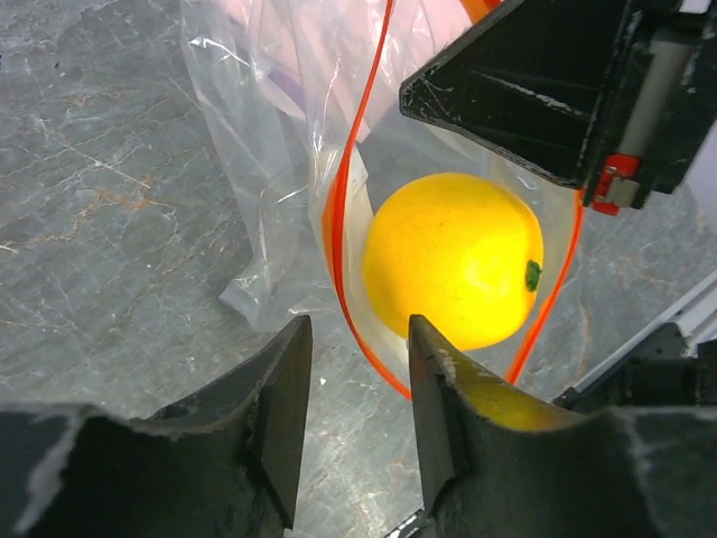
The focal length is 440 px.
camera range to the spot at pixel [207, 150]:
13.0 inches.
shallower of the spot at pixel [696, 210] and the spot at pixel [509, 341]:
The spot at pixel [509, 341].
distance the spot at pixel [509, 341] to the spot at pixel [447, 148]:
7.6 inches.
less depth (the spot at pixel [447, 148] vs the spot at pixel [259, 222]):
The spot at pixel [259, 222].
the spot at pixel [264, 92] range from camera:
14.0 inches.
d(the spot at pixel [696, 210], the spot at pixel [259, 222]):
22.3 inches.
